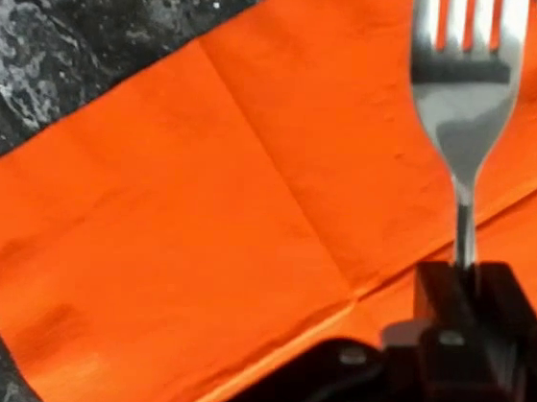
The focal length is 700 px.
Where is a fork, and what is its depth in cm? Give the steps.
Location: (462, 73)
Edges: (410, 71), (519, 83)
Size in the image = sqrt((519 - 410)**2 + (83 - 71)**2) = 110 px
Actual size ~ 2.7 cm
Distance from the camera = focal length * actual size / size in the image = 700 * 2.7 / 110 = 17.2 cm
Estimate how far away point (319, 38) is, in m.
0.28
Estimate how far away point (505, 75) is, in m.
0.17
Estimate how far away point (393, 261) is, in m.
0.28
